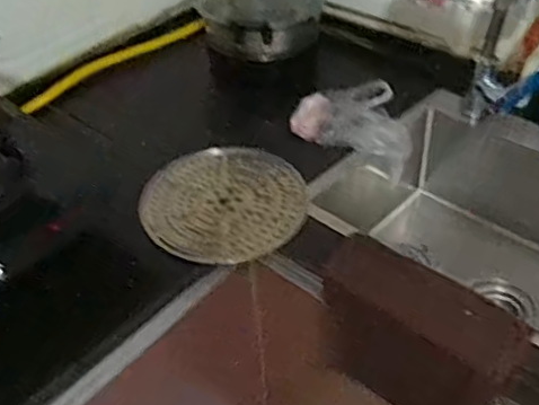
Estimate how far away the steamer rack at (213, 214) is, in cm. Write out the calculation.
Endpoints: (137, 204), (310, 204)
Physical size: about 28.2 cm
Size in pixels = 310 - 137 = 173 px
Focal length: about 650 px
Depth = focal length * physical size / size in pixels = 650 * 28.2 / 173 = 106.0 cm
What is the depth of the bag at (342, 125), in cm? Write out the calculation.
Endpoints: (300, 100), (411, 151)
Physical size: about 21.1 cm
Size in pixels = sqrt((411 - 300)^2 + (151 - 100)^2) = 122 px
Depth = focal length * physical size / size in pixels = 650 * 21.1 / 122 = 112.4 cm
